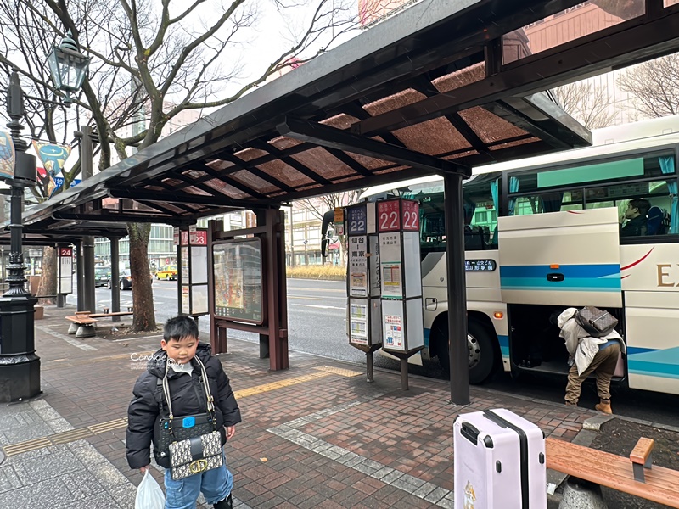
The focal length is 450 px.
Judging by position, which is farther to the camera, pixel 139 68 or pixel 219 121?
pixel 139 68

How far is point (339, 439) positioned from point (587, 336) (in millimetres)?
3065

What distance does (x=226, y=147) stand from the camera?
182 inches

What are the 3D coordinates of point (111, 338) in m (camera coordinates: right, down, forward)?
(-5.68, 2.10, 11.26)

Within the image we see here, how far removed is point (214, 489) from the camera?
2.83 m

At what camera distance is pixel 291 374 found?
7.14 m

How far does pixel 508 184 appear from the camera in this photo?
6.28 m

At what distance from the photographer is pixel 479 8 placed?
7.97 ft

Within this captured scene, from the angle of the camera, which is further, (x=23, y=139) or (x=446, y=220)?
(x=23, y=139)

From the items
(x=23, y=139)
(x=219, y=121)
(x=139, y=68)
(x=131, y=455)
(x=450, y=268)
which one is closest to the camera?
(x=131, y=455)

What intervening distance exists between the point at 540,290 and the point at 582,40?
373 cm

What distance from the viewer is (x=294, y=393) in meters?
6.07

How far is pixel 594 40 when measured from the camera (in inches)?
103

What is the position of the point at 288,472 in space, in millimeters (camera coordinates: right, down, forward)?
(-429, 1827, 3775)

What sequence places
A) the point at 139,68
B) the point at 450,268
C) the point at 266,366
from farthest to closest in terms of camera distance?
the point at 139,68
the point at 266,366
the point at 450,268

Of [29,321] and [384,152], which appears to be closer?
[384,152]

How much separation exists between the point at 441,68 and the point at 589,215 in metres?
3.12

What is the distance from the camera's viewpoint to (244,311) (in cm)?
795

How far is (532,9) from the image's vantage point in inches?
94.8

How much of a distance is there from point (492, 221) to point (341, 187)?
2188 millimetres

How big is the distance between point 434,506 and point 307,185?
15.1 feet

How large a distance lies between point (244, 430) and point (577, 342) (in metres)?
3.91

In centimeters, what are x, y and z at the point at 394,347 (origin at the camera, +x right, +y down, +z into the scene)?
(74, 126, 614)
